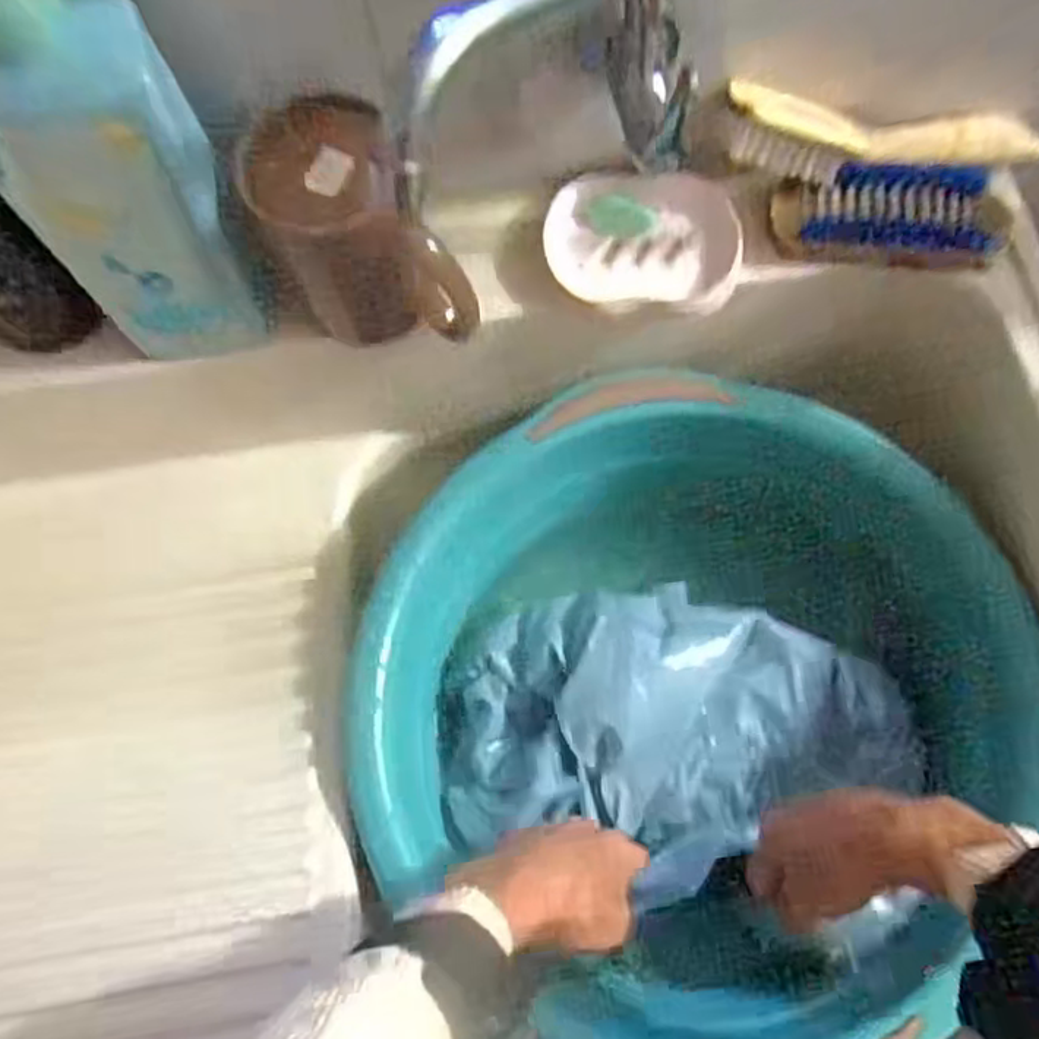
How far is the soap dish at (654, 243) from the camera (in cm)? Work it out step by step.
Edge pixels: (542, 243), (744, 243)
True size ≈ 11.7 cm
Size in the image = 744 − 542 = 202 px
Focal length ≈ 920 px
Depth = focal length × true size ÷ size in the image = 920 × 11.7 ÷ 202 = 53.3 cm
